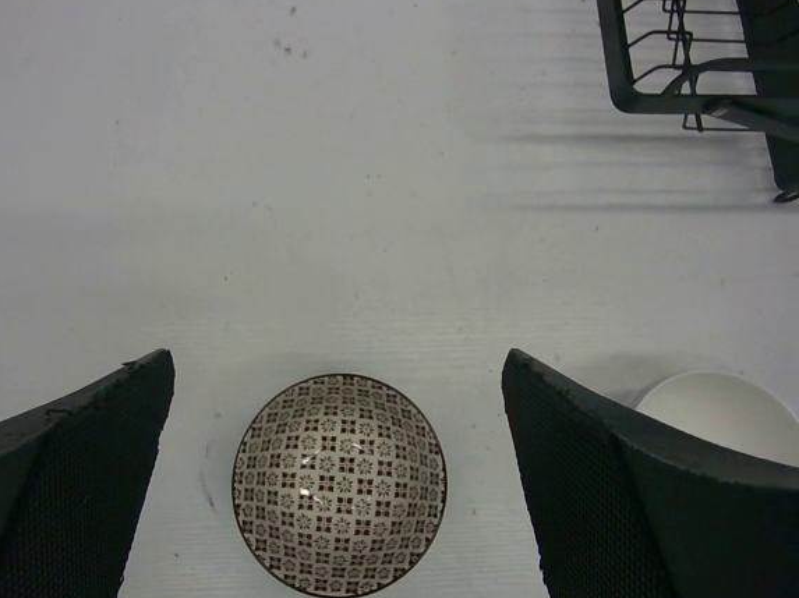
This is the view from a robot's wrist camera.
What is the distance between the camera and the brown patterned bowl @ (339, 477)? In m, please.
Around 0.342 m
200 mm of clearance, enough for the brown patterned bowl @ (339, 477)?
Yes
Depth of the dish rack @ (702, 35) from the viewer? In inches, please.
Around 17.8 in
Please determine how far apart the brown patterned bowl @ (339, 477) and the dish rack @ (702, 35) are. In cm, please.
Around 46.4 cm
